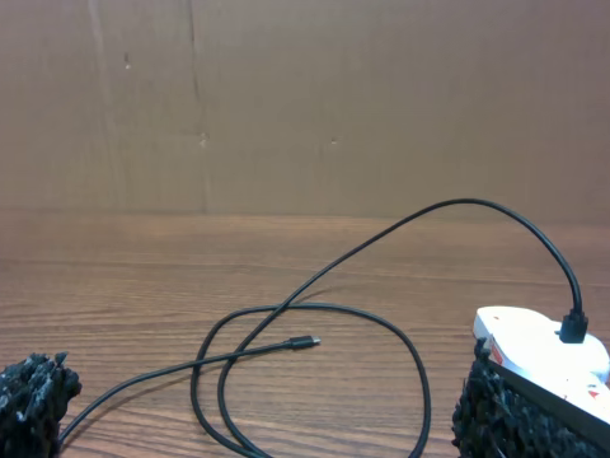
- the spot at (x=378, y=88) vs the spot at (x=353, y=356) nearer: The spot at (x=353, y=356)
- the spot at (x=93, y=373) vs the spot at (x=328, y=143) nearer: The spot at (x=93, y=373)
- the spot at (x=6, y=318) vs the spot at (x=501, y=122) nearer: The spot at (x=6, y=318)
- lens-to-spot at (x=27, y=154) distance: 62 centimetres
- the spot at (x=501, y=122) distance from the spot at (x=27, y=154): 71 centimetres
